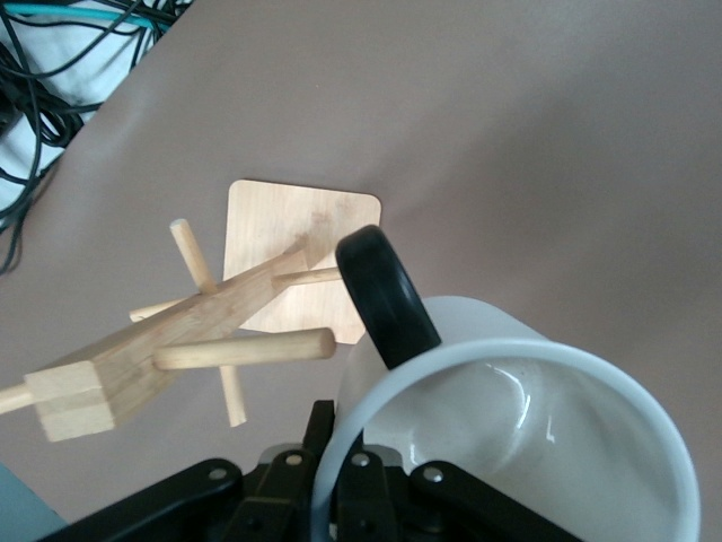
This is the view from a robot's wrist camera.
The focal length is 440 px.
(1) Estimate, in the real 3D scene, the distance from the cup at pixel x=507, y=440 to the rack peg at pixel x=243, y=350. Answer in cm. Round it. Answer in JSON.
Solution: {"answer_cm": 12}
(2) Estimate the distance from the camera to the rack peg at pixel x=243, y=350. Answer in cm. Round it. Answer in JSON.
Solution: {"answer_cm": 15}
(3) How far back from the lens is the surface at x=12, y=168? Answer in cm. Round it. Answer in JSON.
Solution: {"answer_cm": 49}
(4) Work out how far the surface at x=143, y=503 is from the camera's viewpoint. Answer in cm. Round it. Answer in JSON.
Solution: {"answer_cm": 10}
(5) Between the surface at x=621, y=153 and the cup at pixel x=507, y=440, which is at greater depth? Answer in JSON.
Solution: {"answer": "surface at x=621, y=153"}
